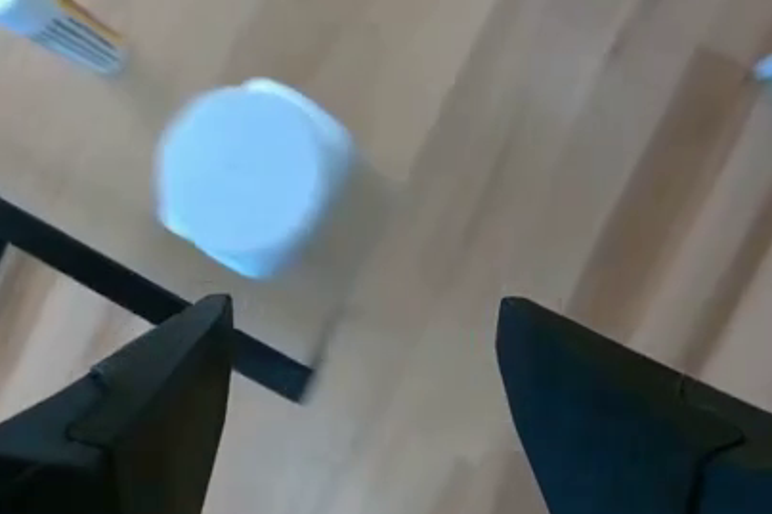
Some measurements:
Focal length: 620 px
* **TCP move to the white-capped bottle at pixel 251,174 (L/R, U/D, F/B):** left: 3 centimeters, then up: 2 centimeters, then forward: 4 centimeters
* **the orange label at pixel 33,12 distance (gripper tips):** 13 centimeters
